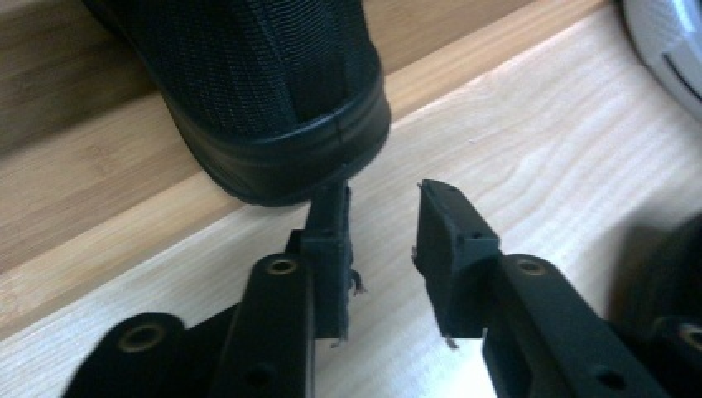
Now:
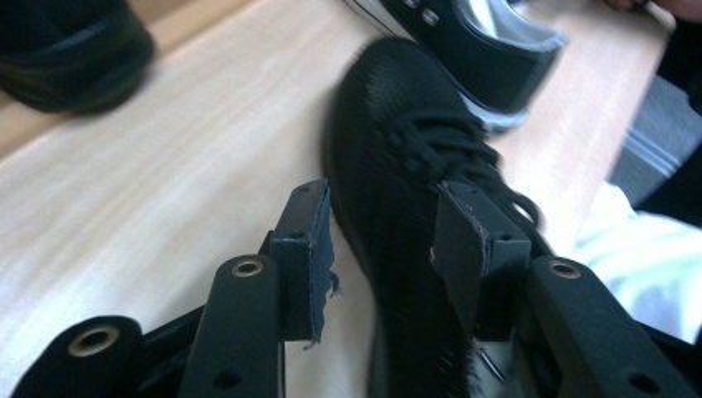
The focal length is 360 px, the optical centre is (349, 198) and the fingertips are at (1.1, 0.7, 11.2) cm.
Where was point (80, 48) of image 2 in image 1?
[308, 137]
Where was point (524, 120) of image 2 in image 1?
out of view
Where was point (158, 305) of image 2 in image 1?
out of view
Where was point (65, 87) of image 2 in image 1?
[271, 182]
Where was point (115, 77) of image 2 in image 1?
[338, 175]
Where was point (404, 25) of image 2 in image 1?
out of view
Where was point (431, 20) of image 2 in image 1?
out of view
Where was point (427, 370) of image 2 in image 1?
out of view
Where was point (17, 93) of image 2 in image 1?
[209, 170]
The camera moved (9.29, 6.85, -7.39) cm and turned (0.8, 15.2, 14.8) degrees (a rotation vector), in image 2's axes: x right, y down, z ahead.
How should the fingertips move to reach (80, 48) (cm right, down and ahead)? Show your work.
In image 1: (308, 137)
Lens distortion: small
Without the rotation = (308, 137) rotated by (-0.8, -15.2, -14.8) degrees = (192, 164)
Shift in y = 164 - 48 = 116 px
Pixels from centre = 164 - 198 = -34 px
Depth = (focal length * move down - pixels from centre * move ahead) / shift = (360 * 6.85 - (-34) * (-7.39)) / 116 = (2466 - 251.26) / 116 = 2214.74 / 116 = 19.1 cm
Right of the camera ≈ -14.5 cm
Down from the camera ≈ -8.0 cm
Offset = (right, down, depth) - fingertips = (-14.5, -8.0, 19.1) - (1.1, 0.7, 11.2) = (-15.6, -8.7, 7.9) cm
If I closed now, would that point be between the fingertips? no
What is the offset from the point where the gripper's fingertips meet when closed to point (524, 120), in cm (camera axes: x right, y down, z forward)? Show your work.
In image 1: out of view, so can't triangulate
Depth by eye ≈ 26.0 cm
Right of the camera = (x - centre x) * depth / focal length = (524 - 349) * 26.0 / 360 = 12.6 cm
Down from the camera = (y - centre y) * depth / focal length = (120 - 198) * 26.0 / 360 = -5.6 cm
Offset = (right, down, depth) - fingertips = (12.6, -5.6, 26.0) - (1.1, 0.7, 11.2) = (11.5, -6.3, 14.8) cm
If I closed now, would that point be between the fingertips? no
